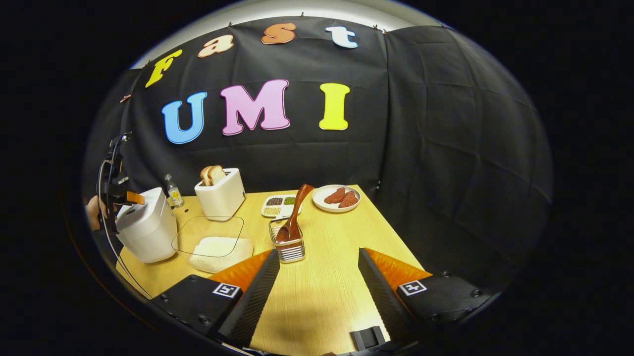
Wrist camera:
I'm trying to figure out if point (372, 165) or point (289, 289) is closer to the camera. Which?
point (289, 289)
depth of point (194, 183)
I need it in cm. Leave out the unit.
72.5
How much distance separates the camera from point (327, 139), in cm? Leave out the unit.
82.7
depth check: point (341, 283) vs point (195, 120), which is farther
point (195, 120)
